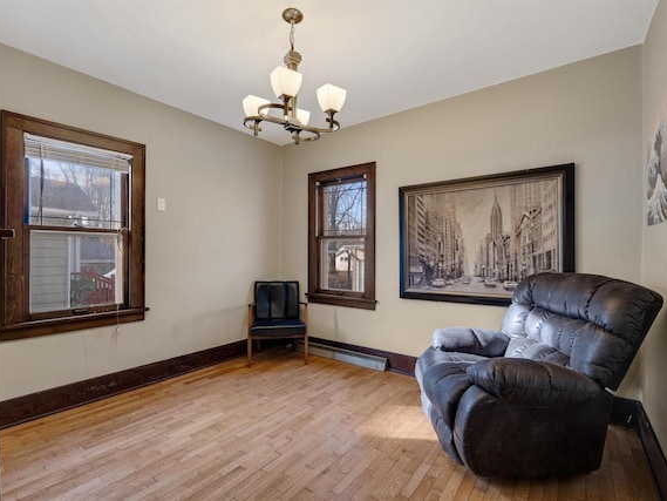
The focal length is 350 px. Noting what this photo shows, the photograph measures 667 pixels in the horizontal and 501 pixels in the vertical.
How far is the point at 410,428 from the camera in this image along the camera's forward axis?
247 cm

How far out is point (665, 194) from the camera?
6.11 feet

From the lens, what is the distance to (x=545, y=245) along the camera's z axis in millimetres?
2794

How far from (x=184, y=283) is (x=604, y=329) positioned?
3424mm

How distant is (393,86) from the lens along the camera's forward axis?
10.1 ft

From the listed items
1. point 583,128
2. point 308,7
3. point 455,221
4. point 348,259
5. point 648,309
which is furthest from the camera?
point 348,259

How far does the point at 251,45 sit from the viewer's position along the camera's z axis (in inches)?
96.7

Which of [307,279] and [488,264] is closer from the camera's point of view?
[488,264]

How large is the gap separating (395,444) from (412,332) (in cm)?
138

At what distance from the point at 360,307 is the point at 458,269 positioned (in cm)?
118

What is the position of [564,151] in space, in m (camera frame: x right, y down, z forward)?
(1.80, -0.77, 2.75)

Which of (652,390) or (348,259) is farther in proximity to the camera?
(348,259)

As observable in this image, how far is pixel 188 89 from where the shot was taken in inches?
123

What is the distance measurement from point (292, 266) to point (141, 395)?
2.17 meters

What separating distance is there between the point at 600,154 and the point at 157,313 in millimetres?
3961

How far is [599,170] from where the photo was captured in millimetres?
2599

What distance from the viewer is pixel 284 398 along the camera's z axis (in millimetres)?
2968

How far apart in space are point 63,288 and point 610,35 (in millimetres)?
4403

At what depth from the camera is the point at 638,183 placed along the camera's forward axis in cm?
247

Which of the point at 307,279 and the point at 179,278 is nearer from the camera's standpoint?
the point at 179,278

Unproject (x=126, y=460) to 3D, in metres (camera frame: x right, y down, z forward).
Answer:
(-1.23, 1.24, 2.08)

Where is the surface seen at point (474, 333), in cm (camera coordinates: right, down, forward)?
(105, 62, 264)

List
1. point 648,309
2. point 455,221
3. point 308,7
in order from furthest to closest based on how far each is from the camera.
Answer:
point 455,221
point 308,7
point 648,309
